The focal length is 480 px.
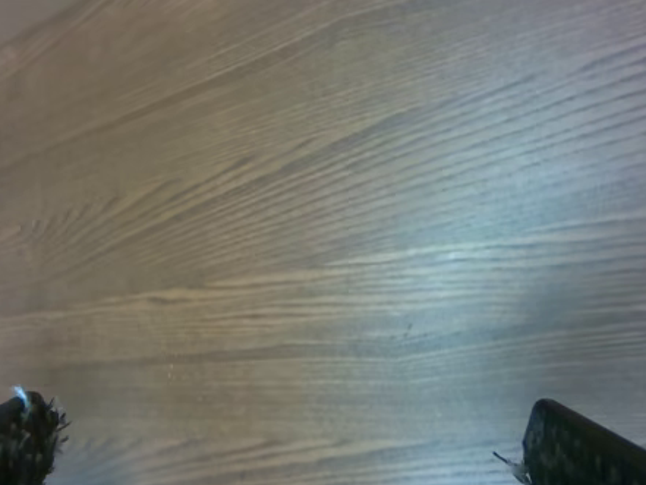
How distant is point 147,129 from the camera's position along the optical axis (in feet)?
1.751

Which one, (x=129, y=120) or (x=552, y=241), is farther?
(x=129, y=120)

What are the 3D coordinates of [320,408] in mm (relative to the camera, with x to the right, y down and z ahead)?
(-3, 156, 447)

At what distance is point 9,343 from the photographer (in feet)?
2.053

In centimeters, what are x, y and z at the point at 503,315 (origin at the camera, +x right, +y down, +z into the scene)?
(14.3, 5.8, 38.6)

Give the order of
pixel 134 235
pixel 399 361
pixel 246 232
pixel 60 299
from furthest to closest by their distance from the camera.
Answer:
1. pixel 60 299
2. pixel 134 235
3. pixel 246 232
4. pixel 399 361

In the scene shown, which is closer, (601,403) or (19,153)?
(601,403)

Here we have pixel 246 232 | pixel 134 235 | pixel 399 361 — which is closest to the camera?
pixel 399 361

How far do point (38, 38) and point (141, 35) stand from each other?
18.5 cm

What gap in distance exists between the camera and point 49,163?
598mm

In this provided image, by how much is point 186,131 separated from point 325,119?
0.538ft

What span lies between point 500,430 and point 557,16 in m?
0.326

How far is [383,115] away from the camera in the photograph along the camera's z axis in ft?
1.402

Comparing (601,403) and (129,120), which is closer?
(601,403)

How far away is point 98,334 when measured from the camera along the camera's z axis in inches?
22.04

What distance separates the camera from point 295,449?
456 mm

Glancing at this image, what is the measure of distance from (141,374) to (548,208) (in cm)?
44.9

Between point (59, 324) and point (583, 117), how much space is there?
608mm

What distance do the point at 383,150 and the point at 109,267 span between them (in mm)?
352

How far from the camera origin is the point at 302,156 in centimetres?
45.7

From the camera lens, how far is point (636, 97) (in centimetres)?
35.4

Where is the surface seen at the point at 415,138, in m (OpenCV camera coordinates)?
(0.079, -0.090, 0.416)

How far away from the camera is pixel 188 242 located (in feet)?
1.669
